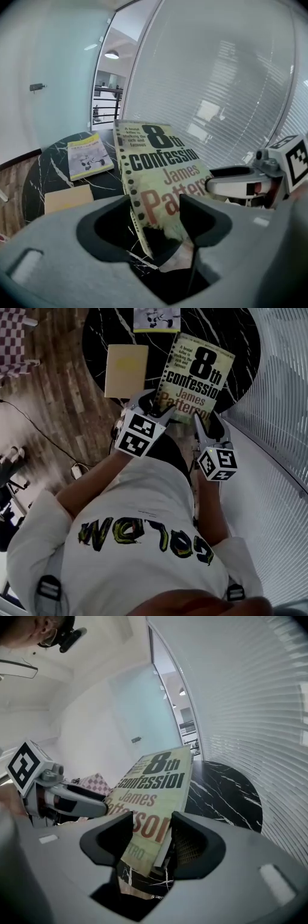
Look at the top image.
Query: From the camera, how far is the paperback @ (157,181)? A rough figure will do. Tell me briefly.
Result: Measured from the camera, the paperback @ (157,181) is 11 cm away.
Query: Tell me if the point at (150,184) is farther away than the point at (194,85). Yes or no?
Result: no
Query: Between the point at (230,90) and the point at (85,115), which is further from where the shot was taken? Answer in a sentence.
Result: Comparing the point at (85,115) with the point at (230,90), the object at greater depth is the point at (85,115).
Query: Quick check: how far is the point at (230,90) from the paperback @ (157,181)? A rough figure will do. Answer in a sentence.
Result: The paperback @ (157,181) lies at a distance from the point at (230,90) of about 59 cm.
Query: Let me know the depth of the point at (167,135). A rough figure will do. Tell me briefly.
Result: The depth of the point at (167,135) is 17 cm.
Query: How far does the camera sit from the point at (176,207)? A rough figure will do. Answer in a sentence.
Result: Along the camera's viewing axis, the point at (176,207) is 10 cm out.
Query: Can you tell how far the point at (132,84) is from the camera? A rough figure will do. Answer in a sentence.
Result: Measured from the camera, the point at (132,84) is 67 cm away.
